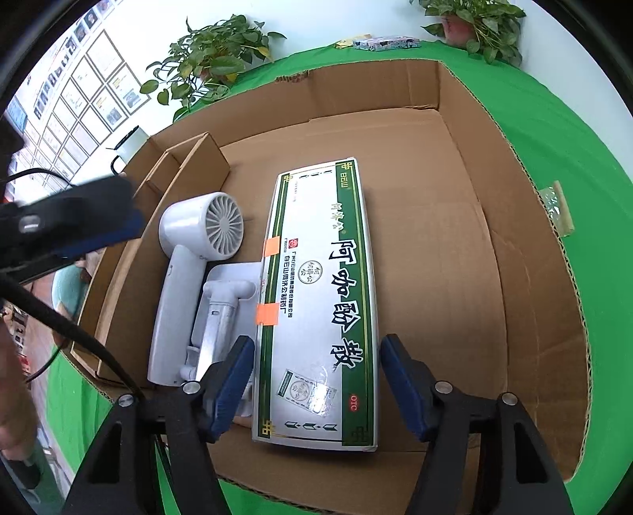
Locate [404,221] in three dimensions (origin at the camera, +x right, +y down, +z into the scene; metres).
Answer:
(0.059, -0.036, 0.153)

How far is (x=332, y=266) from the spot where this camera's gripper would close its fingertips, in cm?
4.2

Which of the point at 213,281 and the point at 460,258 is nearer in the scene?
the point at 460,258

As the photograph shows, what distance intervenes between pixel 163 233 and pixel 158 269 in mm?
32

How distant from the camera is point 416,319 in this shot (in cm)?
12.6

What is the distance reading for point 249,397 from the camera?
0.418 feet

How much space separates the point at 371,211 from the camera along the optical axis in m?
0.165

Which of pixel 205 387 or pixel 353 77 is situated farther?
pixel 353 77

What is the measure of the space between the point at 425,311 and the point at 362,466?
9.4cm

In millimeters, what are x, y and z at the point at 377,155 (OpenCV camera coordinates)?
(53, -106, 192)

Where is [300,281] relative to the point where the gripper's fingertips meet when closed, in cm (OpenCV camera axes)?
(-1.1, -3.3, 0.7)

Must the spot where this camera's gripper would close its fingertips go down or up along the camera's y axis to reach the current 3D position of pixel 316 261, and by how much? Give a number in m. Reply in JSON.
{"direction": "up", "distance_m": 0.044}

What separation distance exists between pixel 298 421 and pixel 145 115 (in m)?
1.676

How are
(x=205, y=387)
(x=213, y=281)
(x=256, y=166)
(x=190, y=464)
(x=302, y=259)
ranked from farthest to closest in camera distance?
(x=256, y=166), (x=213, y=281), (x=302, y=259), (x=205, y=387), (x=190, y=464)

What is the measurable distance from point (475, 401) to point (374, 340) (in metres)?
0.057

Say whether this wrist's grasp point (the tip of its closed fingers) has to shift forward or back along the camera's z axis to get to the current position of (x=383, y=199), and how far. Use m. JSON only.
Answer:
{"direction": "forward", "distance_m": 0.038}

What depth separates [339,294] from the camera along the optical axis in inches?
4.96

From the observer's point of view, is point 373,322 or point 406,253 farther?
point 406,253

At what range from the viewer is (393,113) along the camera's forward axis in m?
0.217

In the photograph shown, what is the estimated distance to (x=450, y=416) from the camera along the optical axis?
0.059m

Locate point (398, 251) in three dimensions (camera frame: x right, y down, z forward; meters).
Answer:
(0.051, -0.014, 0.145)

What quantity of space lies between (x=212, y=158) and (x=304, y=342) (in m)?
0.238

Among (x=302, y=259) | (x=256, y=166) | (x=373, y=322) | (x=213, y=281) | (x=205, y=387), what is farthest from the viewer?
(x=256, y=166)

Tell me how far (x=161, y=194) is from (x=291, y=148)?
0.565 feet

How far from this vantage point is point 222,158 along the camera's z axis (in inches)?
10.17

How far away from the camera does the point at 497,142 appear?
3.94 inches

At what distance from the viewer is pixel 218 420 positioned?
65 mm
